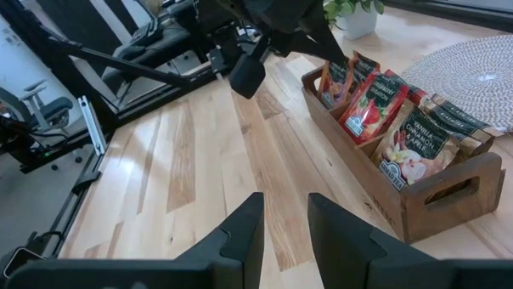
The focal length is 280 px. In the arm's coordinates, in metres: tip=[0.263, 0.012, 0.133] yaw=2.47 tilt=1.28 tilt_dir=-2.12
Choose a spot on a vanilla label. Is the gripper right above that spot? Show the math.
Vanilla label: pixel (412, 153)
Spot straight below the gripper: below the image
Gap right in the image ≈ 0.086 m
Gap up in the image ≈ 0.102 m
Image right, in the arm's axes = (cos(yaw), sin(yaw)) = (cos(2.47), sin(2.47)) = (-0.783, 0.622)
Image up, in the arm's axes = (-sin(yaw), cos(yaw)) = (-0.622, -0.783)
Move = gap right × image right + gap up × image up = 0.086 × (-0.783, 0.622) + 0.102 × (-0.622, -0.783) = (-0.131, -0.026) m
Goal = tip + move = (0.263, 0.012) + (-0.131, -0.026) = (0.132, -0.014) m
Length of the move = √((-0.131)² + (-0.026)²) = 0.134 m
Lined up (within 0.02 m)? 0.134 ≥ 0.02, so no
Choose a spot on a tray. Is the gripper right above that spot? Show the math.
Tray: pixel (429, 200)
Spot straight below the gripper: below the image
Gap right in the image ≈ 0.084 m
Gap up in the image ≈ 0.067 m
Image right, in the arm's axes = (cos(yaw), sin(yaw)) = (cos(2.47), sin(2.47)) = (-0.783, 0.622)
Image up, in the arm's axes = (-sin(yaw), cos(yaw)) = (-0.622, -0.783)
Move = gap right × image right + gap up × image up = 0.084 × (-0.783, 0.622) + 0.067 × (-0.622, -0.783) = (-0.107, 0.000) m
Goal = tip + move = (0.263, 0.012) + (-0.107, 0.000) = (0.156, 0.012) m
Length of the move = √((-0.107)² + 0.000²) = 0.107 m
Lined up (within 0.02 m)? 0.107 ≥ 0.02, so no
